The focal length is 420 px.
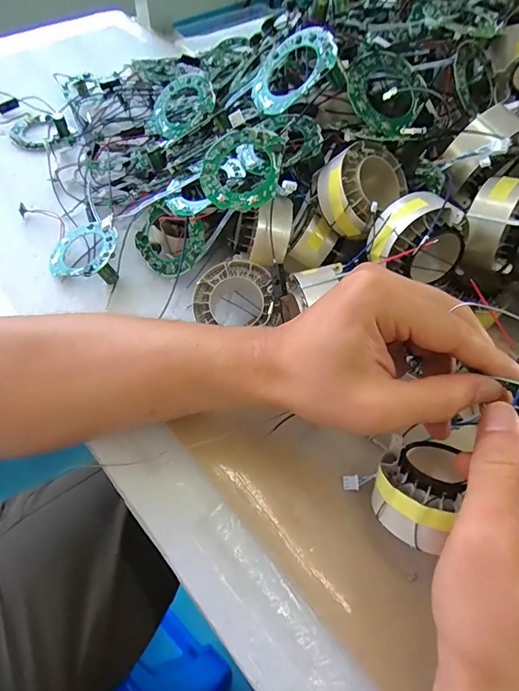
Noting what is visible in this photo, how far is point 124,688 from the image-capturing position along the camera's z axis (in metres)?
0.456

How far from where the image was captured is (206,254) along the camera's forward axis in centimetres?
36.6

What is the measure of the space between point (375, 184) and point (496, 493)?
0.232 m

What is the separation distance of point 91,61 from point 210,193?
1.496ft

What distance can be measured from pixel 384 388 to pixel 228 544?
0.495ft

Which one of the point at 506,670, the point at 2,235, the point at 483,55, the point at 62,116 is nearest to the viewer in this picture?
the point at 506,670

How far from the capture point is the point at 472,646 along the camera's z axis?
16.6cm

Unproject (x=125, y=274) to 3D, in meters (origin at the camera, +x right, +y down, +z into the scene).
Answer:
(-0.121, -0.064, 0.381)

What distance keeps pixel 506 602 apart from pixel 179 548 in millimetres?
183

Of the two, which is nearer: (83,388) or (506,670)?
(506,670)

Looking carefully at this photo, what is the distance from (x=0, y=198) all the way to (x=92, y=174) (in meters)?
0.103

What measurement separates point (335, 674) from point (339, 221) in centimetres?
28.4

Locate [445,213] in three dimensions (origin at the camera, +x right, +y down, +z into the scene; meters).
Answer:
(0.124, -0.088, 0.281)

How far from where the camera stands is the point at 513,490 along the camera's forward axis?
0.587ft

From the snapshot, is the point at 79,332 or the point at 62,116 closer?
the point at 79,332

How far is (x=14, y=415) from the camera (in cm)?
26.5

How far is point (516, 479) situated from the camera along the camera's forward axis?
7.15 inches

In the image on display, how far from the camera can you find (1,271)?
0.379 m

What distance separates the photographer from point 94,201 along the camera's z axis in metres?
0.423

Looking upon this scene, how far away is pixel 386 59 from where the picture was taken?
1.041 ft

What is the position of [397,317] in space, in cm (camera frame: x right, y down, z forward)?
(6.4, -1.3, 19.7)

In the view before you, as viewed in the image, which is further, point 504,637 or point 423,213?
point 423,213

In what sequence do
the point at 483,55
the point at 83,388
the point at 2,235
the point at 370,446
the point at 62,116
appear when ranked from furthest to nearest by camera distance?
the point at 62,116
the point at 2,235
the point at 483,55
the point at 370,446
the point at 83,388
